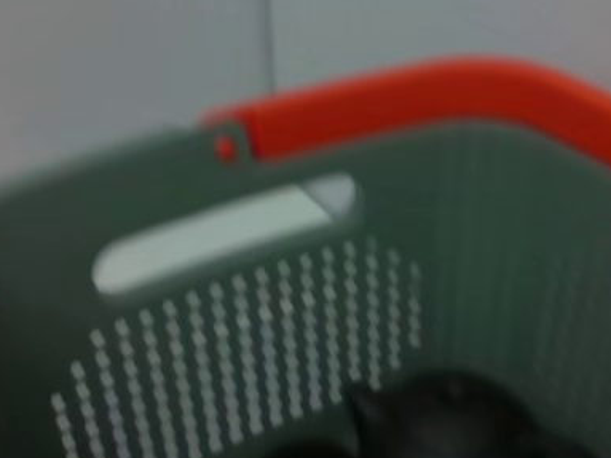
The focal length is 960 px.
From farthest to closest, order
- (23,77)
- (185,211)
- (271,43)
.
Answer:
(271,43), (23,77), (185,211)

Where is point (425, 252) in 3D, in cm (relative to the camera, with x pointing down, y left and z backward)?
(1.1, -5.4, -43.0)

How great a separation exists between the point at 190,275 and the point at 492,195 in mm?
131

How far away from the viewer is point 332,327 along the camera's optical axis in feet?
1.418

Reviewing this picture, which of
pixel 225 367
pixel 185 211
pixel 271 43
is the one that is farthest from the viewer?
pixel 271 43

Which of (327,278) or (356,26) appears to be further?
(356,26)

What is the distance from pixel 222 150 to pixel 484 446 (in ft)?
0.582

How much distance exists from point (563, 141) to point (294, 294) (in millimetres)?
128

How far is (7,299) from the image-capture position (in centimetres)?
33.8

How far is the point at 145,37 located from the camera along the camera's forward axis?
59.7 centimetres

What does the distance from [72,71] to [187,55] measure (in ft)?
0.244

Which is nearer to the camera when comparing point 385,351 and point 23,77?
point 385,351

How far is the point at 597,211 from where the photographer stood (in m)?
0.373

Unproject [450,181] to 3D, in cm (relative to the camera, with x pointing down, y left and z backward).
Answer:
(-2.0, -6.1, -40.7)

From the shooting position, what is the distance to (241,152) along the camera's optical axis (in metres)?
0.365

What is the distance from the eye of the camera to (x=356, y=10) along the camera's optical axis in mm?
605

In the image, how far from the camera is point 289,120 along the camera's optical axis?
1.211 feet

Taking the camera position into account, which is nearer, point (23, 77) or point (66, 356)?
point (66, 356)

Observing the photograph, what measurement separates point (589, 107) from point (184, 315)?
177 mm

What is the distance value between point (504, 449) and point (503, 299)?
66 millimetres

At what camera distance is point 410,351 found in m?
0.464

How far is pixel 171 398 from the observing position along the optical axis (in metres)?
0.408

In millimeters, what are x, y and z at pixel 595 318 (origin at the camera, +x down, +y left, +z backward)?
(37, -119, -395)
